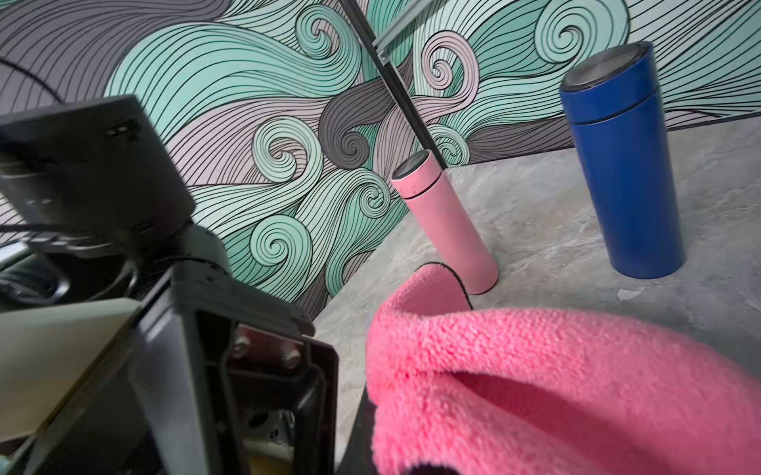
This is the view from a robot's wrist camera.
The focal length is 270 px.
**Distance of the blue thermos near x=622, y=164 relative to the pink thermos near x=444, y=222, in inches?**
about 7 inches

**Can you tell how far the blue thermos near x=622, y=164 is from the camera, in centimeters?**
about 24 centimeters

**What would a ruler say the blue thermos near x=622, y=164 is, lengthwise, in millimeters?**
about 230 millimeters

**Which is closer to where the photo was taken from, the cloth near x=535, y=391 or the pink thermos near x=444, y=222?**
the cloth

